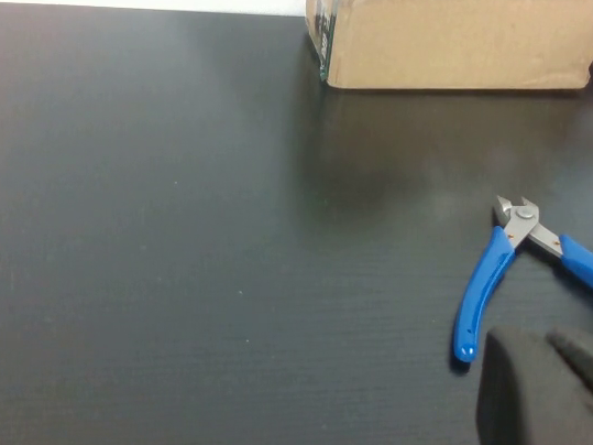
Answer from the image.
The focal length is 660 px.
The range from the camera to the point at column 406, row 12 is 0.45 m.
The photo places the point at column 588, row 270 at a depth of 0.32 m.
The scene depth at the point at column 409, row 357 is 0.28 m.
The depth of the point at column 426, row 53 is 0.47 m.
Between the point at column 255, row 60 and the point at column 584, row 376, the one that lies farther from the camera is the point at column 255, row 60.
